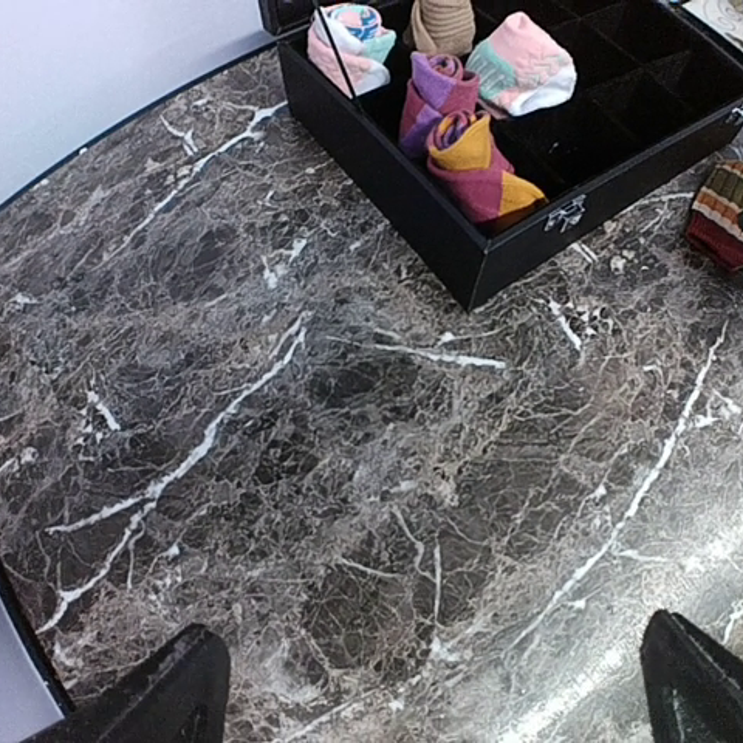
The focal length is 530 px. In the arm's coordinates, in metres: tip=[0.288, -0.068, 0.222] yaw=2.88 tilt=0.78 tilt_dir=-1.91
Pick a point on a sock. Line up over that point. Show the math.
Sock: pixel (525, 73)
Going straight down, the gripper lands at: (408, 596)
Offset right in the image ~ 0.079 m
Offset up in the image ~ 0.325 m
Image right, in the arm's axes = (cos(yaw), sin(yaw)) = (cos(2.88), sin(2.88)) = (-0.966, 0.259)
Image up, in the arm's axes = (-sin(yaw), cos(yaw)) = (-0.259, -0.966)
Move = offset right * image right + offset up * image up = 0.079 * (-0.966, 0.259) + 0.325 * (-0.259, -0.966) = (-0.160, -0.293) m
Goal = tip + move = (0.288, -0.068) + (-0.160, -0.293) = (0.128, -0.361) m
Distance to move = sqrt((-0.160)**2 + (-0.293)**2) = 0.334 m
Already lined up (within 0.02 m)? 0.334 >= 0.02, so no
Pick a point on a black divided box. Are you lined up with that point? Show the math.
Black divided box: pixel (663, 96)
Going straight down, the gripper lands at: (408, 596)
Offset right in the image ~ 0.212 m
Offset up in the image ~ 0.364 m
Image right, in the arm's axes = (cos(yaw), sin(yaw)) = (cos(2.88), sin(2.88)) = (-0.966, 0.259)
Image up, in the arm's axes = (-sin(yaw), cos(yaw)) = (-0.259, -0.966)
Move = offset right * image right + offset up * image up = 0.212 * (-0.966, 0.259) + 0.364 * (-0.259, -0.966) = (-0.299, -0.297) m
Goal = tip + move = (0.288, -0.068) + (-0.299, -0.297) = (-0.011, -0.365) m
Distance to move = sqrt((-0.299)**2 + (-0.297)**2) = 0.421 m
Lined up (within 0.02 m)? 0.421 >= 0.02, so no
